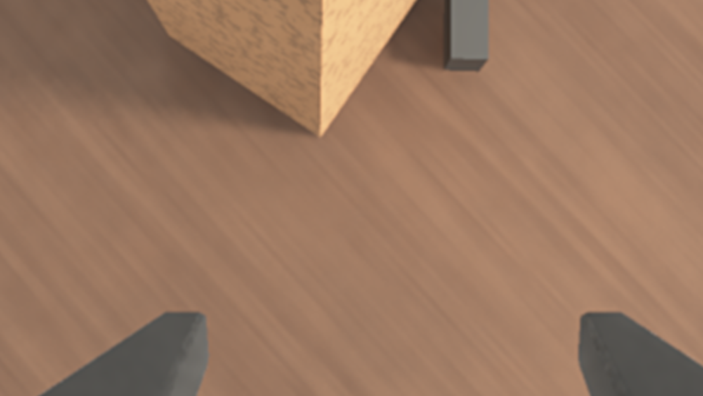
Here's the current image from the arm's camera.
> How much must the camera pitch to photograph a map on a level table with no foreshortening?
5°
